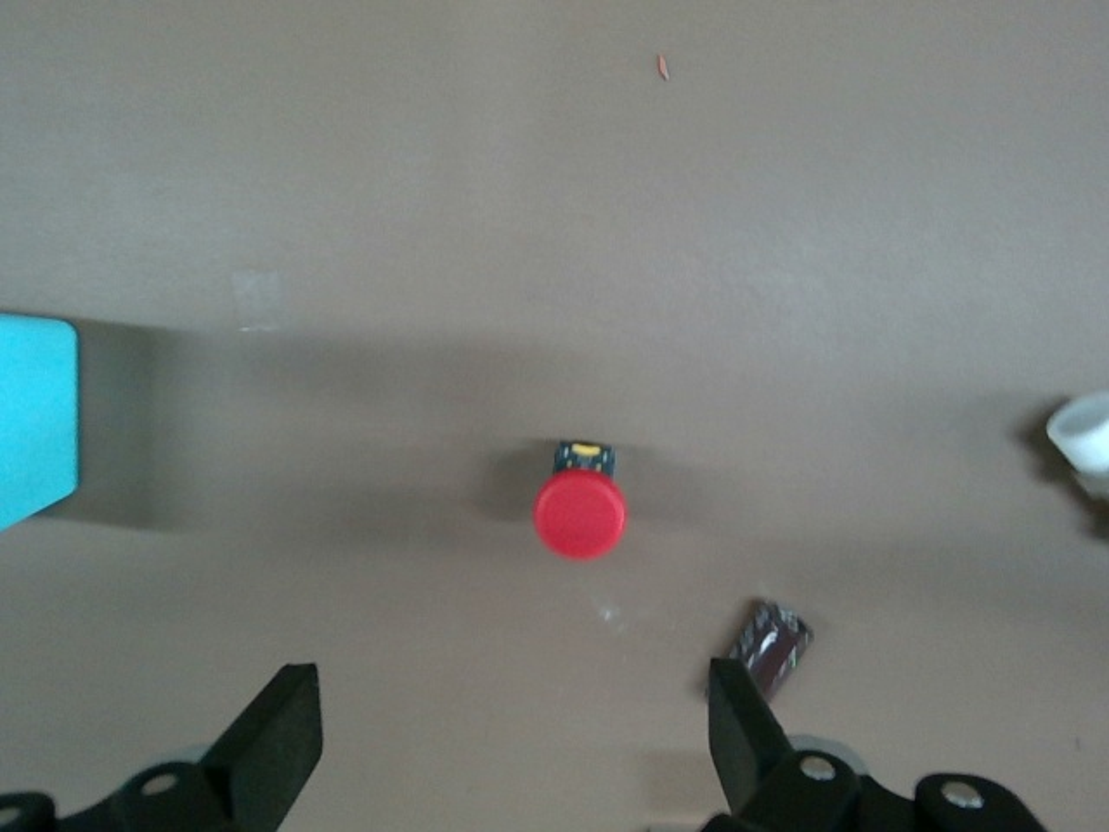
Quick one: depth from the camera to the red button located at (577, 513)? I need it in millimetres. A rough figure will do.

I'd estimate 275 millimetres.

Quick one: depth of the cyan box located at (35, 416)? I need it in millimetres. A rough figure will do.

I'd estimate 321 millimetres.

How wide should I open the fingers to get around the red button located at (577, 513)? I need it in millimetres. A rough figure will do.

It measures about 38 millimetres.

